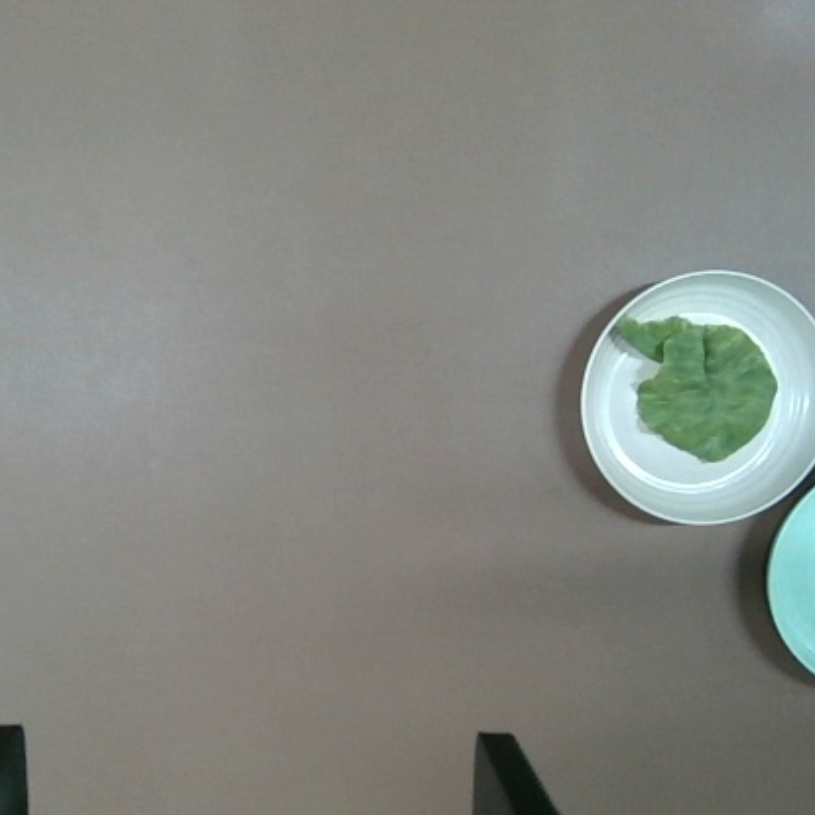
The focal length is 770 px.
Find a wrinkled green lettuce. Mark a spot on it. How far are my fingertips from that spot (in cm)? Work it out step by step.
Where the fingertips would meet: pixel (251, 769), depth ~ 16.4 cm
Wrinkled green lettuce: pixel (707, 402), depth ~ 60.3 cm
Ahead = object depth - fingertip depth = 60.3 - 16.4 = 43.9 cm
Right of the fingertips ~ 33.5 cm
Down from the fingertips ~ -12.5 cm
Total distance = sqrt(ahead**2 + right**2 + down**2) = sqrt(43.9**2 + 33.5**2 + (-12.5)**2) = 56.6 cm
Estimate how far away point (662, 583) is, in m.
0.634
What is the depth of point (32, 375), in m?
0.631
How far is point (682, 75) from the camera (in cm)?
59.4
